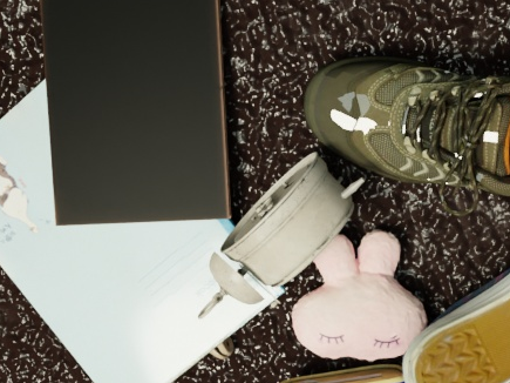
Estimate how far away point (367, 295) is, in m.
0.832
